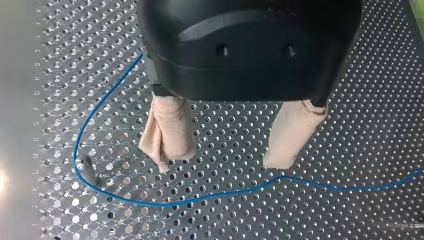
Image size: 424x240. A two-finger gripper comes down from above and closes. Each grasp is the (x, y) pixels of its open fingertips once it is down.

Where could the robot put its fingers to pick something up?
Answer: [[148, 215], [150, 194]]

